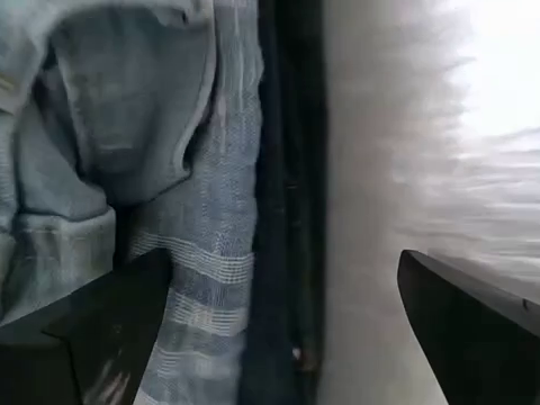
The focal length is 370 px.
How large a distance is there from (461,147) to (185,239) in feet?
0.27

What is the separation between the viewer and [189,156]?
0.325 feet

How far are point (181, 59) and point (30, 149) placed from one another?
0.140ft

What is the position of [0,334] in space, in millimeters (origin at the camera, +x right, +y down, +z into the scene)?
(-43, 21, 55)

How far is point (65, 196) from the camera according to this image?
8.7 cm

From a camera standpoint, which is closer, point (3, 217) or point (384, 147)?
point (3, 217)

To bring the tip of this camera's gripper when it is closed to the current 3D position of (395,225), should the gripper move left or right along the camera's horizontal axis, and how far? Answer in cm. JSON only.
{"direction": "right", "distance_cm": 3.7}

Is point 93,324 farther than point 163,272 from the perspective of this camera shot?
No

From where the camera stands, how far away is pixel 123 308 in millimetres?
74

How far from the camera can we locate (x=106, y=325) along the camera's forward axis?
68 millimetres

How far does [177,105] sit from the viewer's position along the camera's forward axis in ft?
0.31

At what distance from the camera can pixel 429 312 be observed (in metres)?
0.09

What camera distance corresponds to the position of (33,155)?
83 millimetres

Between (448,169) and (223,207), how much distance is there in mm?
67

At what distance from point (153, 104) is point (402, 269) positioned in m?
0.08

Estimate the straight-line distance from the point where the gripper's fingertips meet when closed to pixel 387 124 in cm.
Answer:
5.7

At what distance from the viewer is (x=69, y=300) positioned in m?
0.07

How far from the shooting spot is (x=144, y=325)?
0.279ft

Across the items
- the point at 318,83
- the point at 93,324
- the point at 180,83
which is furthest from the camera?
the point at 318,83

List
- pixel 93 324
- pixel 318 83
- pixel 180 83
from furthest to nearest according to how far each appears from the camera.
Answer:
pixel 318 83, pixel 180 83, pixel 93 324

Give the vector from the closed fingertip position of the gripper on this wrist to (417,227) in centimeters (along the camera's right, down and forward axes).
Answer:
(4.3, -1.1, 0.9)

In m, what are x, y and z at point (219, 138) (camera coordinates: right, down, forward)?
(-0.014, -0.017, 0.097)

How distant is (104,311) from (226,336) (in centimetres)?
4.4

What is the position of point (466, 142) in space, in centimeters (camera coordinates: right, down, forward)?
(5.5, -1.7, 10.6)

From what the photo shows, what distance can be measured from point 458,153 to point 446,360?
0.187ft

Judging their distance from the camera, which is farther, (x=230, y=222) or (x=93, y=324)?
(x=230, y=222)
